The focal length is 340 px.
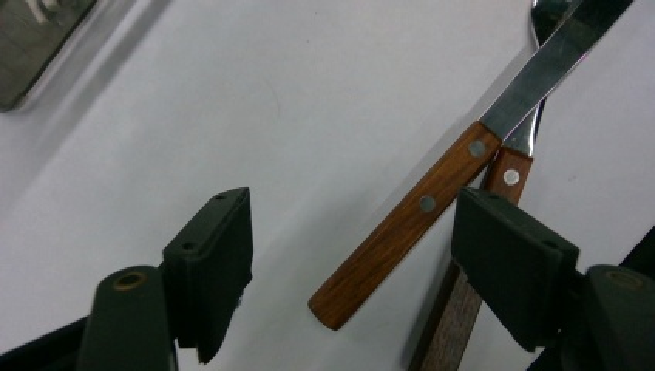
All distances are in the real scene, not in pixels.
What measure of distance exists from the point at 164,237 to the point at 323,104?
88 millimetres

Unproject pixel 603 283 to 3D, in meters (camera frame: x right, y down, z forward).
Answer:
(0.050, 0.018, 0.060)

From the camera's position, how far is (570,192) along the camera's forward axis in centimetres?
13.2

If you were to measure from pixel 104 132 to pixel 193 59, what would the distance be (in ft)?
0.167

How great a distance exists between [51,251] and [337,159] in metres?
0.132

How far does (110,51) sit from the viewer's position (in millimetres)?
146

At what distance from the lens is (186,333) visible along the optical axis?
68 millimetres

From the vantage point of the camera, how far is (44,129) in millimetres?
148

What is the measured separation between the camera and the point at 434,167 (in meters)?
0.132

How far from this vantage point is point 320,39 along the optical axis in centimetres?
14.0

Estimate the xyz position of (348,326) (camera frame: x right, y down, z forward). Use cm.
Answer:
(0.9, 5.8, 13.7)

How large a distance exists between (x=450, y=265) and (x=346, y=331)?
1.97 inches

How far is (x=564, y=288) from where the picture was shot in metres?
0.065

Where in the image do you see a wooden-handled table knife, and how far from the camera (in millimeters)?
(420,207), 131 millimeters

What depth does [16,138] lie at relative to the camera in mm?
148
